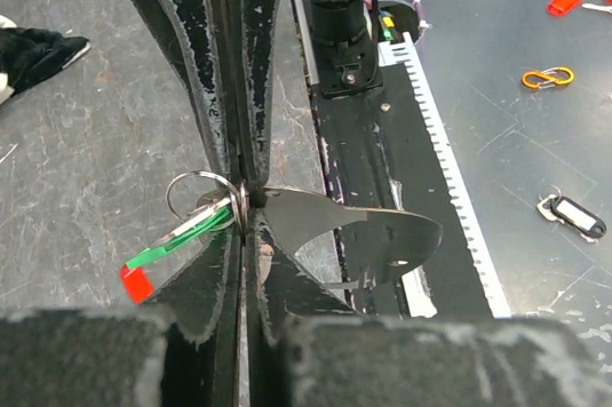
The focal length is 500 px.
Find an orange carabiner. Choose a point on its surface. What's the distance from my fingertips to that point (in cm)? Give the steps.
Where the fingertips would meet: pixel (243, 219), depth: about 14.9 cm
Orange carabiner: pixel (557, 76), depth: about 52.7 cm
Ahead = object depth - fingertip depth = 52.7 - 14.9 = 37.8 cm
Right of the fingertips: about 33.2 cm
Down from the fingertips: about -10.6 cm
Total distance = sqrt(ahead^2 + right^2 + down^2) = sqrt(37.8^2 + 33.2^2 + (-10.6)^2) = 51.4 cm
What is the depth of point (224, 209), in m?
0.128
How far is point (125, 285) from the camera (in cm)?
48.5
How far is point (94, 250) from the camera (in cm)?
51.6
